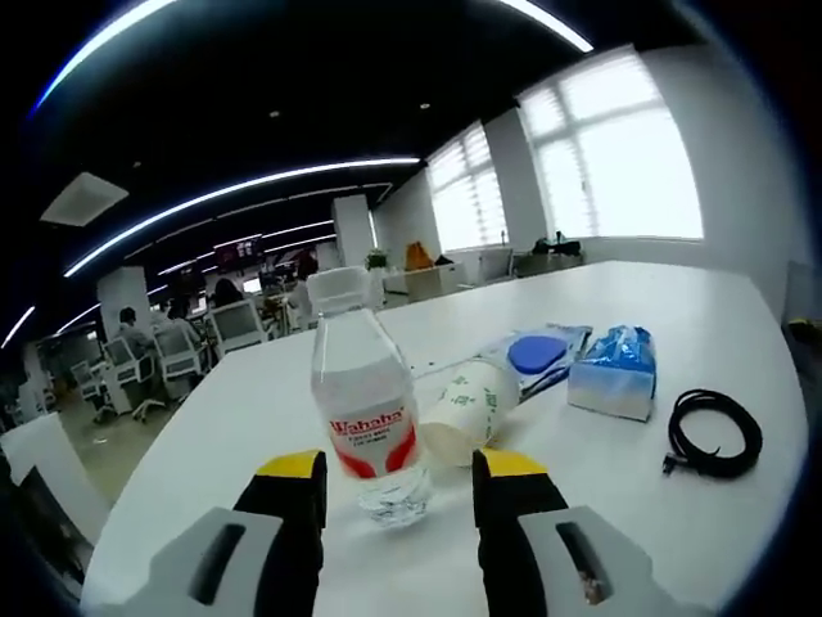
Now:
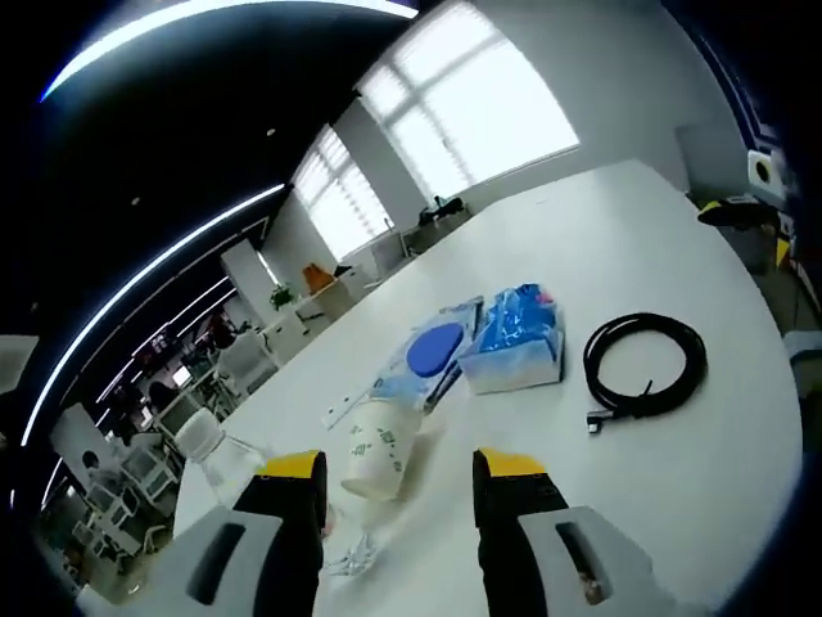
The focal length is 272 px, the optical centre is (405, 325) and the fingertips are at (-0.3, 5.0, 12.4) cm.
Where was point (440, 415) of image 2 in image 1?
[532, 409]
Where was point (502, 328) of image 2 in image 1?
[622, 347]
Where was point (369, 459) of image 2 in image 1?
[468, 412]
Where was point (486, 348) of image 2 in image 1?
[601, 361]
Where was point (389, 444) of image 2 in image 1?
[491, 407]
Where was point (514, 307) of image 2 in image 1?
[633, 339]
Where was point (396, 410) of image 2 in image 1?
[504, 380]
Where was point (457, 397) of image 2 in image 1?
[552, 400]
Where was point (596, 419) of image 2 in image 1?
[671, 461]
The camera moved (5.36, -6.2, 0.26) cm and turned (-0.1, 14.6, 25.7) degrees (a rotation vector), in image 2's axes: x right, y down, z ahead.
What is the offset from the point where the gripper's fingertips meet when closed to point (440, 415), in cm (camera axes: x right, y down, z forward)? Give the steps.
Same point in image 1: (532, 409)
Lens distortion: significant, but it mostly cancels in the depth
Without the rotation = (532, 409) rotated by (0.1, -14.6, -25.7) degrees = (478, 358)
Shift in y = 358 - 415 = -57 px
Pixels from centre = 358 - 325 = 33 px
Depth = (focal length * move down - pixels from centre * move ahead) / shift = (272 * (-6.2) - 33 * 0.26) / (-57) = (-1686.4 - 8.58) / (-57) = -1694.98 / (-57) = 29.7 cm
Right of the camera ~ 4.0 cm
Down from the camera ~ 10.3 cm
Offset = (right, down, depth) - fingertips = (4.0, 10.3, 29.7) - (-0.3, 5.0, 12.4) = (4.3, 5.3, 17.3) cm
Between the fingers? no
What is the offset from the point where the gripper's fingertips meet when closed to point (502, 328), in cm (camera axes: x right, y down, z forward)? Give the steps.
Same point in image 1: (622, 347)
Lens distortion: too large to triangulate
Depth ~ 26.1 cm
Right of the camera ~ 9.8 cm
Down from the camera ~ 0.2 cm
Offset = (right, down, depth) - fingertips = (9.8, 0.2, 26.1) - (-0.3, 5.0, 12.4) = (10.1, -4.8, 13.7) cm
Between the fingers? no
